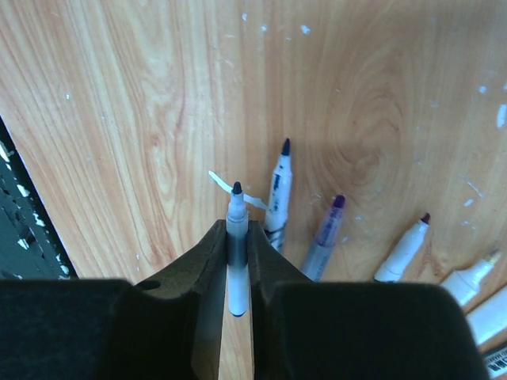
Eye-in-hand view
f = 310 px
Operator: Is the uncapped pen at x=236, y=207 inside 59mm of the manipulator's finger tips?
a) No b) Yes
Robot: b)
